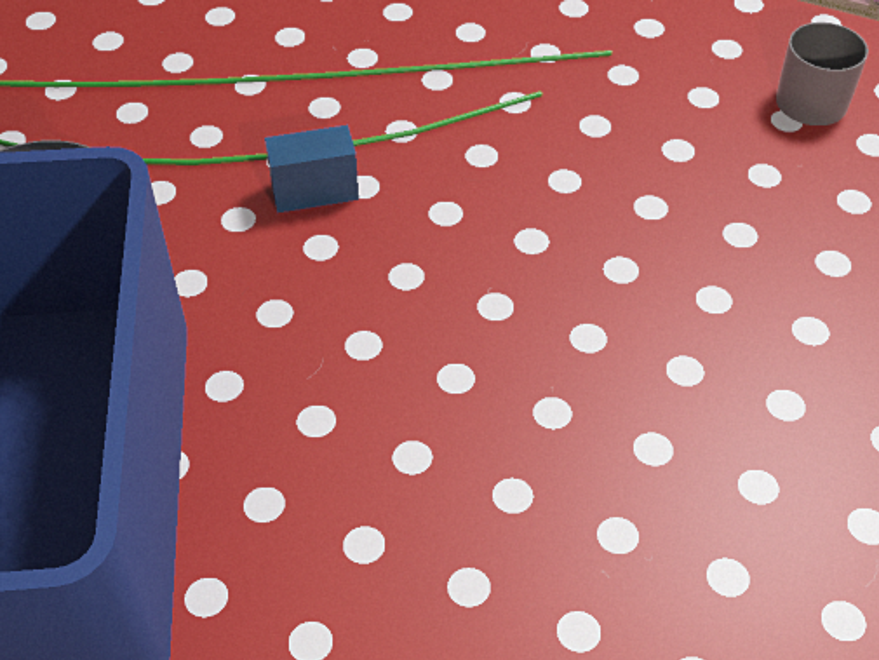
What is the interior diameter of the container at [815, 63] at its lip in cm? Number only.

4.1

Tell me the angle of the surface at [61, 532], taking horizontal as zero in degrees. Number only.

0

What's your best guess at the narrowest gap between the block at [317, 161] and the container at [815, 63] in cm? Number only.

25.3

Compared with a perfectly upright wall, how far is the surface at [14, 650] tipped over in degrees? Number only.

0

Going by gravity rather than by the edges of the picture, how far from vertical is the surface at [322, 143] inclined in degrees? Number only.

90

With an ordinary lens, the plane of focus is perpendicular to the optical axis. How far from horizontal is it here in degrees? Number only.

39

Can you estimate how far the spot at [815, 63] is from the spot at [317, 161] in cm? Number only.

30.6

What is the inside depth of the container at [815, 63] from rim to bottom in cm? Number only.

3.8

